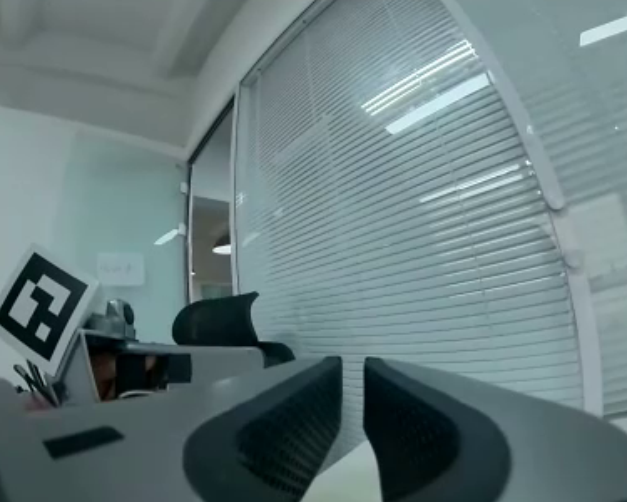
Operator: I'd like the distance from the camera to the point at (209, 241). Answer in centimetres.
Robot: The point at (209, 241) sits about 186.6cm away.
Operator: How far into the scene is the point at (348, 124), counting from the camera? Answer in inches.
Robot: Approximately 26.9in.
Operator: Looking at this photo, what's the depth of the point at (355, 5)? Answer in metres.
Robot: The point at (355, 5) sits about 0.696m away.
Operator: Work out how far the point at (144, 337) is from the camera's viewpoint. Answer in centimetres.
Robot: It's roughly 149.0cm from the lens.
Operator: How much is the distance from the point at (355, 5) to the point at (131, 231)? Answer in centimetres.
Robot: The distance is about 181.3cm.
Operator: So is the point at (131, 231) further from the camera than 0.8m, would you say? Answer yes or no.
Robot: Yes
